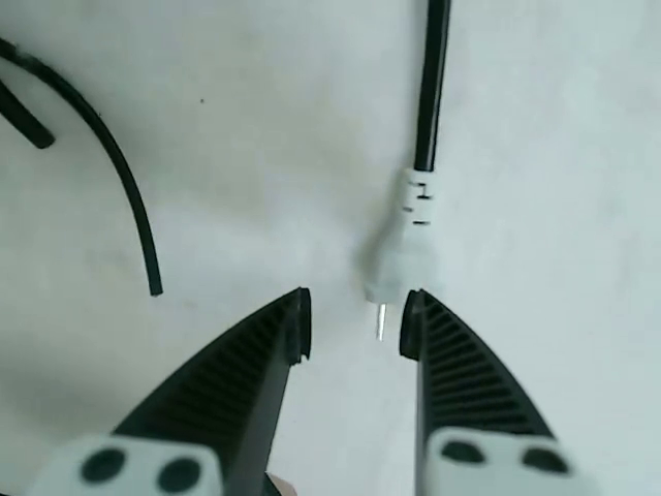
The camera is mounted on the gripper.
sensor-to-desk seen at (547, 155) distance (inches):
5
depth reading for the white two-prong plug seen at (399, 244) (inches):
5
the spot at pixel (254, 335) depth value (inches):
4
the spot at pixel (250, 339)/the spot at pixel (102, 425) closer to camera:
spot at pixel (250, 339)
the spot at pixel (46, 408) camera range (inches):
7
